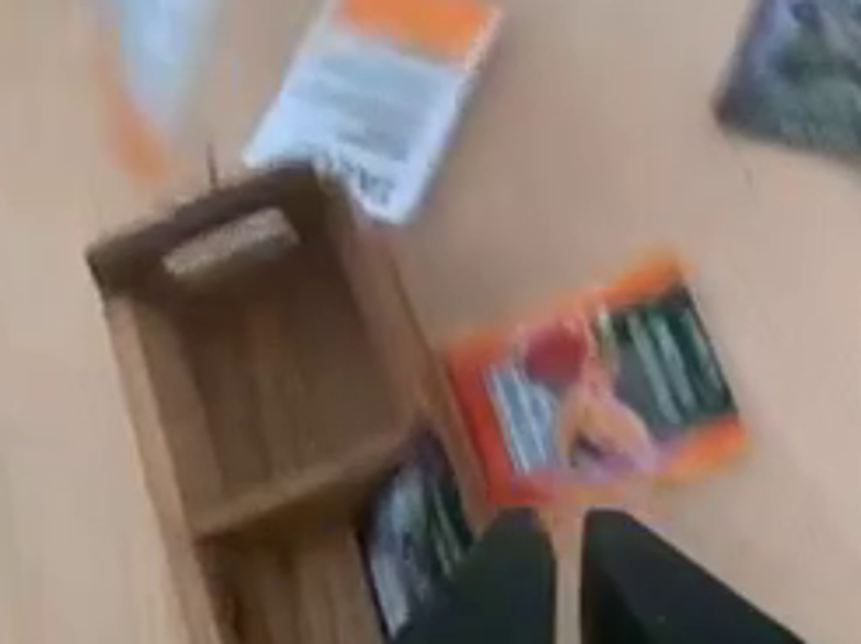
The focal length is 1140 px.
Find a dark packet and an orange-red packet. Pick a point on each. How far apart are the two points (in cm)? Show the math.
Dark packet: pixel (841, 89), depth ≈ 33.9 cm
Orange-red packet: pixel (589, 386), depth ≈ 33.2 cm
Gap in the image plane ≈ 11.8 cm
Depth gap = 33.9 − 33.2 = 0.7 cm
Distance = √(gap in the image plane² + depth gap²) = √(11.8² + 0.7²) = 11.8 cm
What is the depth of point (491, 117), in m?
0.367
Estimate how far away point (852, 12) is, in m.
0.345
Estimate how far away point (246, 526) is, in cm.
30.5
